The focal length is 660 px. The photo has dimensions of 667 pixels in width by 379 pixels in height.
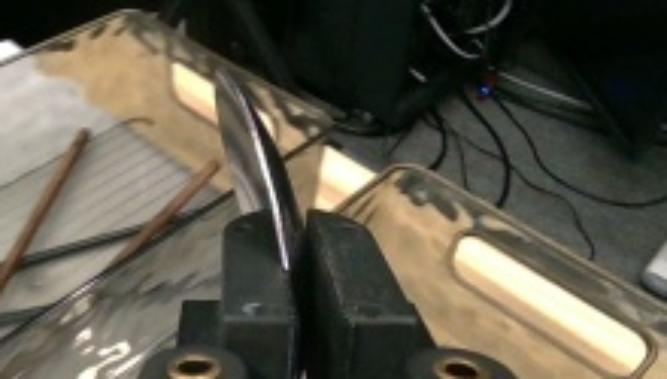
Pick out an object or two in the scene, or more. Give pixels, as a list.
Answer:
- spoon (256, 177)

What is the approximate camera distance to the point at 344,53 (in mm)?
1444

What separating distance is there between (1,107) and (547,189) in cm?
131.0

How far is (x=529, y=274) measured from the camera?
0.914ft

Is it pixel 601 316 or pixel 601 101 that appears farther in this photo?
pixel 601 101

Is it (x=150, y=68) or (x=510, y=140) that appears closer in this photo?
(x=150, y=68)

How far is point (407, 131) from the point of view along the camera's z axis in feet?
5.19

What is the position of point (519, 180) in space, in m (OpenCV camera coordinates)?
(0.390, -0.018, 1.499)

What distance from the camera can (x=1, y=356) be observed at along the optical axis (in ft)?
0.65

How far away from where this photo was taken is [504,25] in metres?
1.62

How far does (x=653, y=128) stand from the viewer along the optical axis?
1.34 metres

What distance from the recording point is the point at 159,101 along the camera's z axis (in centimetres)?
39.5

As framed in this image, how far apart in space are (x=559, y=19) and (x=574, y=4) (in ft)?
0.21

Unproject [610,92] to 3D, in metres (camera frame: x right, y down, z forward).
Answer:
(0.561, -0.198, 1.478)

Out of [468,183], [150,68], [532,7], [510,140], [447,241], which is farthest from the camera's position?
[532,7]

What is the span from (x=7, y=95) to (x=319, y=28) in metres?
1.17

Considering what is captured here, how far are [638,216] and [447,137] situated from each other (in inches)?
16.39

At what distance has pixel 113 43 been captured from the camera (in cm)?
36.9
